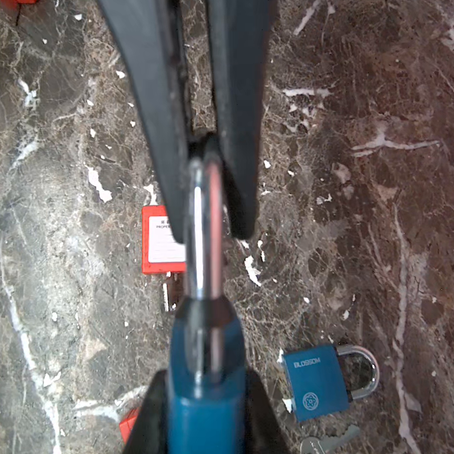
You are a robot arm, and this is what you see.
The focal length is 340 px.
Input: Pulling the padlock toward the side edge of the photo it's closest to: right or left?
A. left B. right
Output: B. right
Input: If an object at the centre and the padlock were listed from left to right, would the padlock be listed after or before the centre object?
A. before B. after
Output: B. after
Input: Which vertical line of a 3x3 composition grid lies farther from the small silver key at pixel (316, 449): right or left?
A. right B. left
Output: B. left
